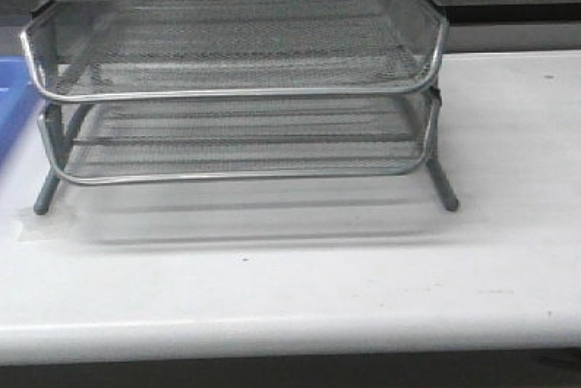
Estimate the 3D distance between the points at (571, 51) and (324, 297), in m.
0.569
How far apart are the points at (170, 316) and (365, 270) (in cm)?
12.0
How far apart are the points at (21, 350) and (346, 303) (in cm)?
17.9
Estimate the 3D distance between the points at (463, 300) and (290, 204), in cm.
15.1
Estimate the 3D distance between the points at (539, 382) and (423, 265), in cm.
21.9
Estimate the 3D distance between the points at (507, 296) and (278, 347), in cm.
13.3
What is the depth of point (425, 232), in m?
0.472
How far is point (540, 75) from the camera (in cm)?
76.3
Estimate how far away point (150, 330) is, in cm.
38.9
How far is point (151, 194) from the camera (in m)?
0.531
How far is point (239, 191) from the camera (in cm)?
53.3
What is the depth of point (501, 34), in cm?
83.4
